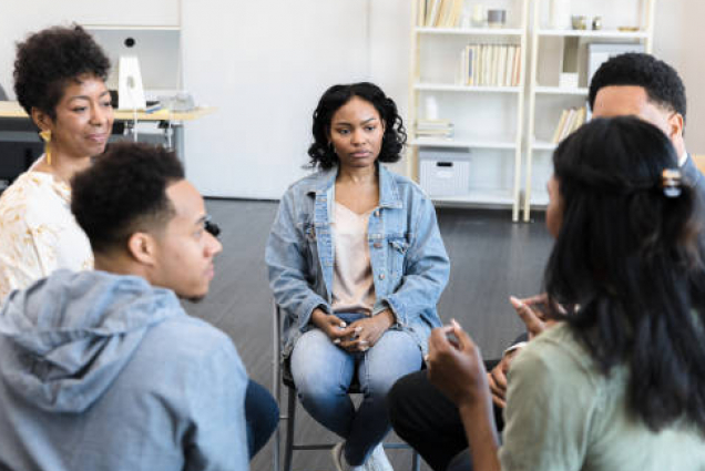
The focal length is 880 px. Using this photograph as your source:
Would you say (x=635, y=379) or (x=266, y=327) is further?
(x=266, y=327)

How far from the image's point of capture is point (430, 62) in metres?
6.48

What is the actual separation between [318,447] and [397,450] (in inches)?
17.0

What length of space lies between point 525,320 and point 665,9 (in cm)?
491

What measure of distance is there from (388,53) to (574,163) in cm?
551

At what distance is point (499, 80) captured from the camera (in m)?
6.12

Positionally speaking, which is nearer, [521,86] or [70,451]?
[70,451]

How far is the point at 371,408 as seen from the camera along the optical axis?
7.24 ft

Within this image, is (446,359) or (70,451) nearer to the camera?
(70,451)

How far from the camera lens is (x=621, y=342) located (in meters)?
1.09

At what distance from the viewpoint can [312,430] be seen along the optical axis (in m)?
2.96

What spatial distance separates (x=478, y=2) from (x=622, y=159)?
545 centimetres

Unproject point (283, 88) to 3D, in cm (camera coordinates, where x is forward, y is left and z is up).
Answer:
(664, 52, 111)

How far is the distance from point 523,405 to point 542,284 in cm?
19

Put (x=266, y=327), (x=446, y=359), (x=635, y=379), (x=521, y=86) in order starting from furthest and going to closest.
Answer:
(x=521, y=86)
(x=266, y=327)
(x=446, y=359)
(x=635, y=379)

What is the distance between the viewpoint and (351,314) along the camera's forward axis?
2.38m

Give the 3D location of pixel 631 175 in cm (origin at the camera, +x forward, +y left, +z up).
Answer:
(111, -35, 8)

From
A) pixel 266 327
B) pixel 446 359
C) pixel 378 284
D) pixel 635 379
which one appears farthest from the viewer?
pixel 266 327

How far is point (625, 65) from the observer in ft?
7.28

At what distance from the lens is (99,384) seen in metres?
1.16

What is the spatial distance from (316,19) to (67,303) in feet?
18.2

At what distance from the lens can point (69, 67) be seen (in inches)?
83.5

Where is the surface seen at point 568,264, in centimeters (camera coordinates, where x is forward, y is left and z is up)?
(114, -28, -4)
